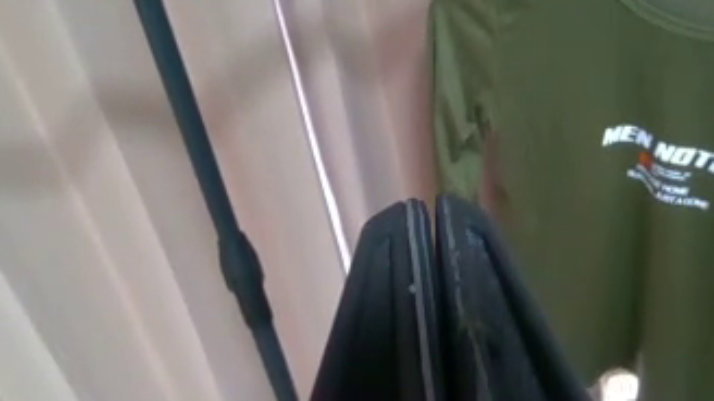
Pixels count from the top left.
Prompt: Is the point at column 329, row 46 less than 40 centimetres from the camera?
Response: no

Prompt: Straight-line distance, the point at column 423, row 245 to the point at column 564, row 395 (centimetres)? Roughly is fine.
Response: 4

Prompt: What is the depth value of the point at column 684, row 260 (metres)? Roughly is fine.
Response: 0.73

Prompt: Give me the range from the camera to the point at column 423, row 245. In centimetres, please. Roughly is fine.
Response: 12

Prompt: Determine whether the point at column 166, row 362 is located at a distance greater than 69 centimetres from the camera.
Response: yes

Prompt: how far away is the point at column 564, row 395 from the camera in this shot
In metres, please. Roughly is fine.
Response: 0.09

